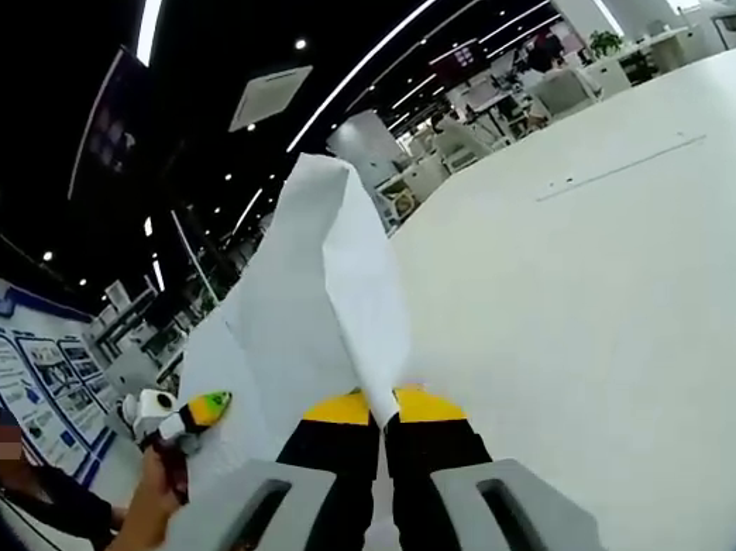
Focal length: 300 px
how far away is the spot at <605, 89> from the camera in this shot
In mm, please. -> approx. 1599 millimeters
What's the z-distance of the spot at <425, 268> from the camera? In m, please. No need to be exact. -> approx. 0.45 meters
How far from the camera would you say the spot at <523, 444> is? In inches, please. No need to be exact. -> approx. 5 inches
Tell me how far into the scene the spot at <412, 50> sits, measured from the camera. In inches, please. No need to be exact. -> approx. 175 inches
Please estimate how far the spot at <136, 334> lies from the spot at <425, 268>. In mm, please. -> approx. 5043 millimeters
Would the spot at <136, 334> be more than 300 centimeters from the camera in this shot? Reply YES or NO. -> YES
